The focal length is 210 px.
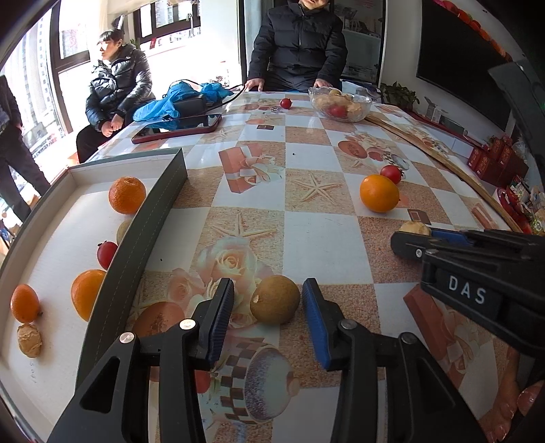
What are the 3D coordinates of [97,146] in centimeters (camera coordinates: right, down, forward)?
(-108.7, -55.0, 92.8)

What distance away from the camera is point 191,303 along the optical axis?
119 millimetres

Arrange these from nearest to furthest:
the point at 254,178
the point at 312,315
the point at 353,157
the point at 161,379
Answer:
the point at 161,379
the point at 312,315
the point at 254,178
the point at 353,157

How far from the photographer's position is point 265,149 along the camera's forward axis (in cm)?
24.3

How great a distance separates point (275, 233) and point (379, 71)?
197.9 cm

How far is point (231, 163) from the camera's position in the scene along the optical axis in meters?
0.222

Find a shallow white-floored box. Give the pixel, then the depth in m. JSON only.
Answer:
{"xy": [143, 218], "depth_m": 0.130}

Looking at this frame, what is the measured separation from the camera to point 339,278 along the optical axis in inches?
5.14

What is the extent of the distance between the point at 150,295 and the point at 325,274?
4.70 inches

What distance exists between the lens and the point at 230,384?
0.289ft

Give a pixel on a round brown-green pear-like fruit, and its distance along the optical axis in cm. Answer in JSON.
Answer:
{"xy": [275, 299], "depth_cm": 10.5}

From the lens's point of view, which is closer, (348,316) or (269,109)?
(348,316)

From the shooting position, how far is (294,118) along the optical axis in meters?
0.328

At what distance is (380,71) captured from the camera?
1.192 m

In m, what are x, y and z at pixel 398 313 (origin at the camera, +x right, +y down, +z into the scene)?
(0.086, 0.054, 0.111)

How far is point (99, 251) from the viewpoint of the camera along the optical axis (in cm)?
11.8

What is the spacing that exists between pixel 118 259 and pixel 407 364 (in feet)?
0.490

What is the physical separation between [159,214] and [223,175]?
0.262ft
